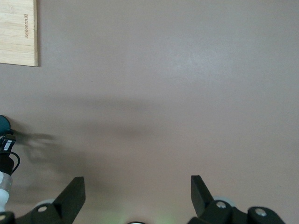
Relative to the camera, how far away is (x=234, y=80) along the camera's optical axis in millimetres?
566

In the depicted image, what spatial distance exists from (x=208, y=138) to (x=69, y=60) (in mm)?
524

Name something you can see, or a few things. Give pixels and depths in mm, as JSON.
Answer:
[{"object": "table", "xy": [138, 187], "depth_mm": 655}]

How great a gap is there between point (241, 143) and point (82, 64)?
584 mm

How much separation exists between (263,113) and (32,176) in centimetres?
84.9

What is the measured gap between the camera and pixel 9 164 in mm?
504

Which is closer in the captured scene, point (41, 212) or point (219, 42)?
point (41, 212)

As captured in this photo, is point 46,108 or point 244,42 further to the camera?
point 46,108

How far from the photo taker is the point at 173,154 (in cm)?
62.3

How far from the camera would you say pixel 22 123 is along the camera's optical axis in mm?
635

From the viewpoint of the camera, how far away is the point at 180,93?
22.98 inches

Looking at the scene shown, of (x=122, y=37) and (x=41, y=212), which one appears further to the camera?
(x=122, y=37)

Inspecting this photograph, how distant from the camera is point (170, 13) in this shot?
21.29 inches

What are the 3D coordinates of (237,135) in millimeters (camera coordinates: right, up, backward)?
(287, -78, -598)

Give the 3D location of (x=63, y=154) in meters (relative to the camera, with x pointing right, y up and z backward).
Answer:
(-0.313, -0.151, -0.648)

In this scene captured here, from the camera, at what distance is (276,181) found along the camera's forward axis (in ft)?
2.033

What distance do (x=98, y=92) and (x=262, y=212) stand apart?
568 mm

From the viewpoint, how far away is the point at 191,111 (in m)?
0.592
